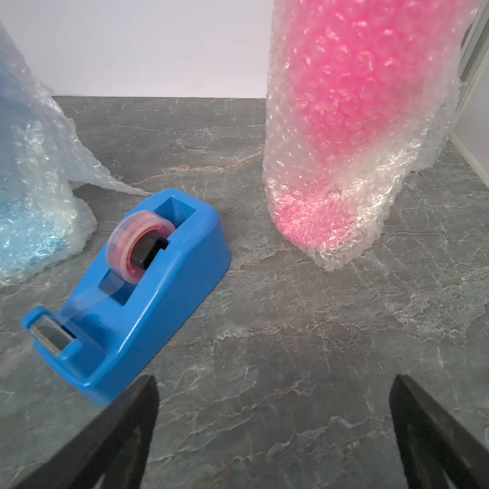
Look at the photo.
To aim at the bubble wrap at (378, 190), where should the TCP go, across and up or down (cm)? 6.6cm to the right; 3.5cm up
If the hand keeps moving straight where it points, how far until the fingertips are level with the bubble wrap at (378, 190) (cm)? 10.7cm
